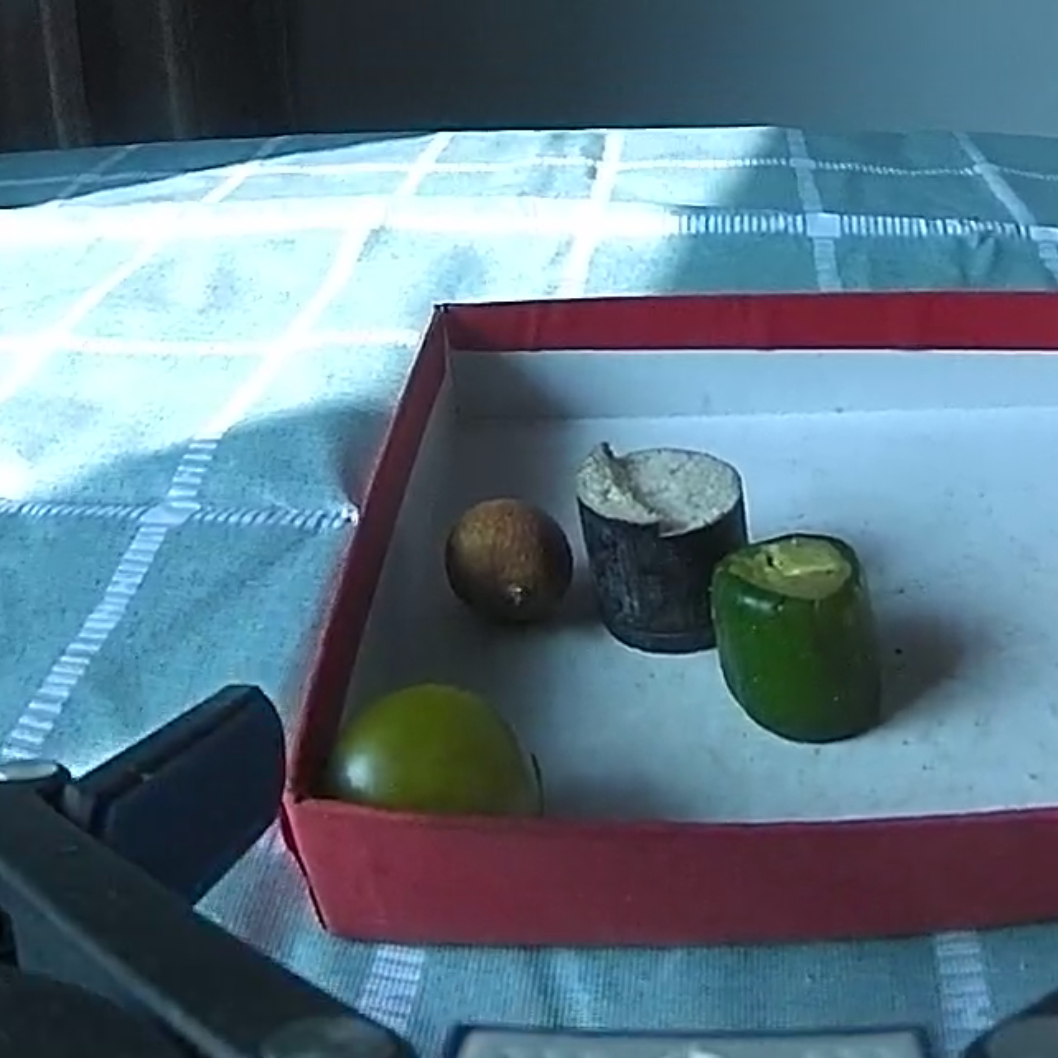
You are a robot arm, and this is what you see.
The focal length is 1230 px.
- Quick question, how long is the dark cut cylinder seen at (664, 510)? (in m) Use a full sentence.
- From one end to the other, the dark cut cylinder seen at (664, 510) is roughly 0.043 m.
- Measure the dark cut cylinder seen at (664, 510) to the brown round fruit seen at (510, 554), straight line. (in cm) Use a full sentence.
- The straight-line distance between the dark cut cylinder seen at (664, 510) and the brown round fruit seen at (510, 554) is 3.3 cm.
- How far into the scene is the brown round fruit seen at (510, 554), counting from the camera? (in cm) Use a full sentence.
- The z-distance from the camera to the brown round fruit seen at (510, 554) is 24.6 cm.
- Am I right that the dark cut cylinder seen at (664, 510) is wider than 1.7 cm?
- Yes.
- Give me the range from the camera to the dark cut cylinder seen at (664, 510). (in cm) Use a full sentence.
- In this image, the depth of the dark cut cylinder seen at (664, 510) is roughly 24.3 cm.
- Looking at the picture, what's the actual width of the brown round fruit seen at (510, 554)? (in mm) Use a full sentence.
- The width of the brown round fruit seen at (510, 554) is 26 mm.
